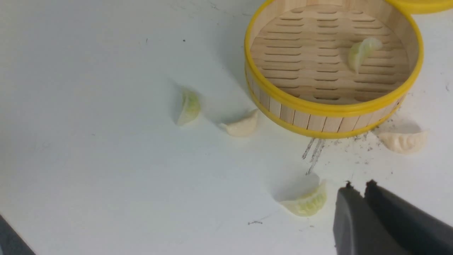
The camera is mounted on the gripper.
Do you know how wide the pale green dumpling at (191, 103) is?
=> 25 mm
